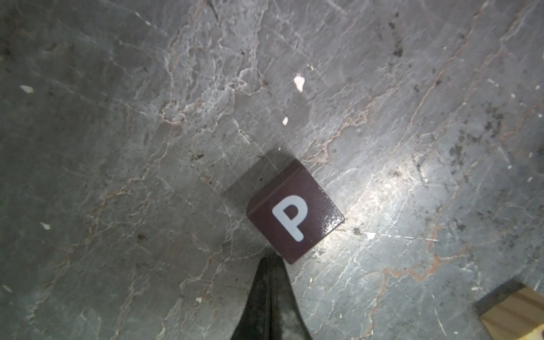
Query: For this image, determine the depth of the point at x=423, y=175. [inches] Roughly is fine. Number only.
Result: 4
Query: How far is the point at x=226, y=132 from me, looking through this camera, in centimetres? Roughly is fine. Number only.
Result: 8
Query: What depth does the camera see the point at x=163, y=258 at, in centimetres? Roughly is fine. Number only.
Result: 9
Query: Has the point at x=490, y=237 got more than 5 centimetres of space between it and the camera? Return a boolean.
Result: true
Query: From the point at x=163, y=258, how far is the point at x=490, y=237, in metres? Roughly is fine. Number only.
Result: 0.17
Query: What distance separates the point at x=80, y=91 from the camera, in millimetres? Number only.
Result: 79
